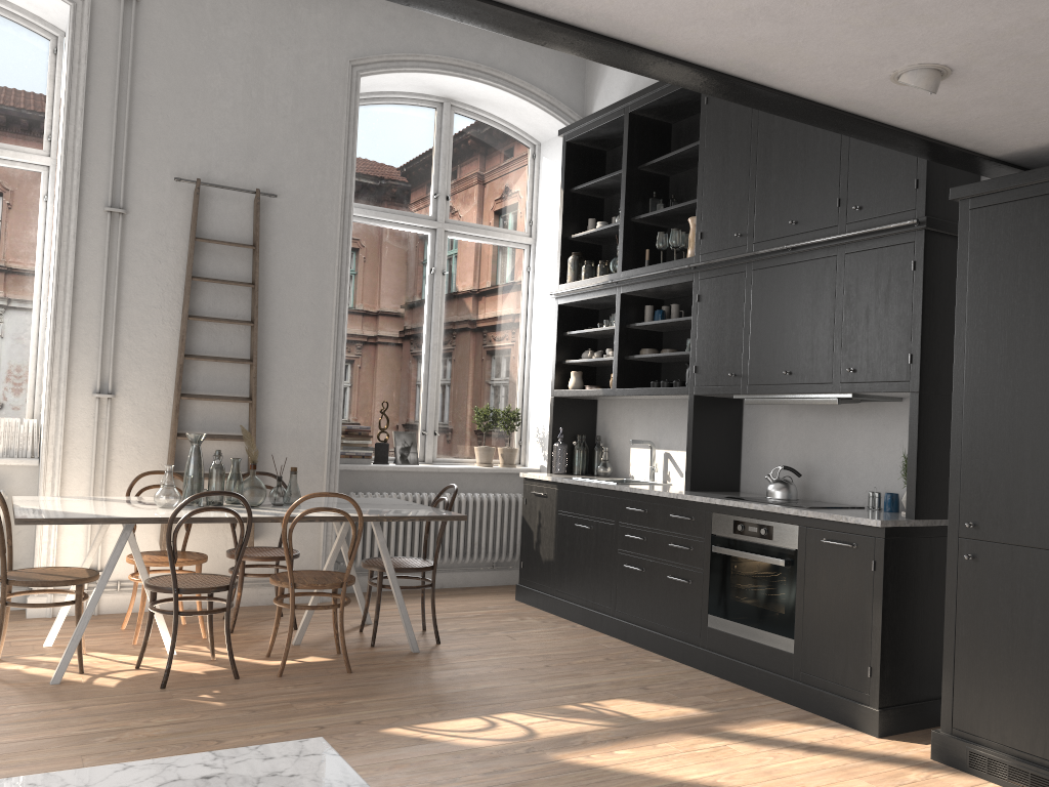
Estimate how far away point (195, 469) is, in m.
4.945
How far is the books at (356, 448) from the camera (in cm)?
683.2
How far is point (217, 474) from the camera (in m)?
4.911
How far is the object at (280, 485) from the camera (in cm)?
511.5
